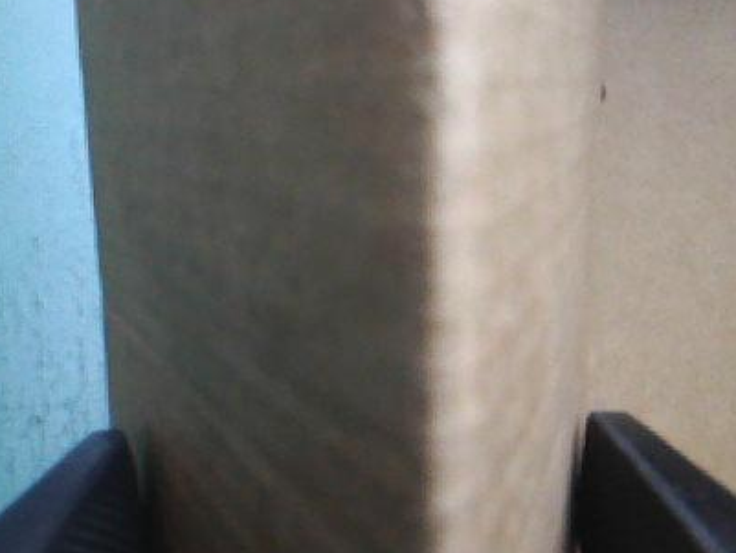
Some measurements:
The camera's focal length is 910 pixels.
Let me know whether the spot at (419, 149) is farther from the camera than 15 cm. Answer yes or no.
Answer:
No.
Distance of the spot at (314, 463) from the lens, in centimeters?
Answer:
Roughly 8.8 cm.
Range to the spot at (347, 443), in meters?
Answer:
Roughly 0.084 m.
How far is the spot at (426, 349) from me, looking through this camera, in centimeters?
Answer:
Roughly 7.8 cm.
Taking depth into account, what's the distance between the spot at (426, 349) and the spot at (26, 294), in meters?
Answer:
Roughly 0.360 m.
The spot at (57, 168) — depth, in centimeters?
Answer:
Roughly 43.7 cm.
